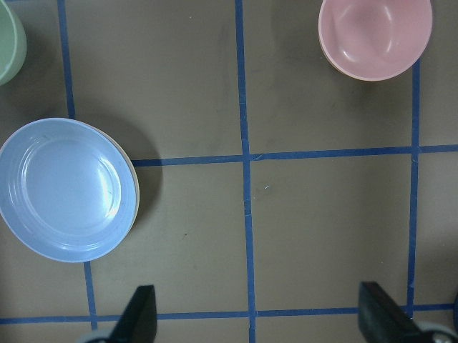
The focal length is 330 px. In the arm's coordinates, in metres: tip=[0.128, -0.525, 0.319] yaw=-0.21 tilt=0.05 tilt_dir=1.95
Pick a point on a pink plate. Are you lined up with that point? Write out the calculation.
Pink plate: at (373, 39)
Where the gripper would land: (245, 196)
Gap right in the picture ~ 0.172 m
Gap up in the picture ~ 0.209 m
Picture right, in the arm's axes = (cos(yaw), sin(yaw)) = (cos(-0.21), sin(-0.21)) = (0.978, -0.208)
Picture up, in the arm's axes = (-sin(yaw), cos(yaw)) = (0.208, 0.978)
Move = gap right * picture right + gap up * picture up = 0.172 * (0.978, -0.208) + 0.209 * (0.208, 0.978) = (0.212, 0.169) m
Target = tip + move = (0.128, -0.525) + (0.212, 0.169) = (0.340, -0.356) m
Distance to move = sqrt(0.212**2 + 0.169**2) = 0.271 m
Lined up (within 0.02 m)? 0.271 >= 0.02, so no
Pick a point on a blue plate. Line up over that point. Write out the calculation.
Blue plate: at (69, 182)
Where the gripper would land: (245, 196)
Gap right in the picture ~ -0.255 m
Gap up in the picture ~ 0.025 m
Picture right, in the arm's axes = (cos(yaw), sin(yaw)) = (cos(-0.21), sin(-0.21)) = (0.978, -0.208)
Picture up, in the arm's axes = (-sin(yaw), cos(yaw)) = (0.208, 0.978)
Move = gap right * picture right + gap up * picture up = -0.255 * (0.978, -0.208) + 0.025 * (0.208, 0.978) = (-0.244, 0.077) m
Target = tip + move = (0.128, -0.525) + (-0.244, 0.077) = (-0.116, -0.448) m
Distance to move = sqrt((-0.244)**2 + 0.077**2) = 0.256 m
Lined up already (within 0.02 m)? 0.256 >= 0.02, so no
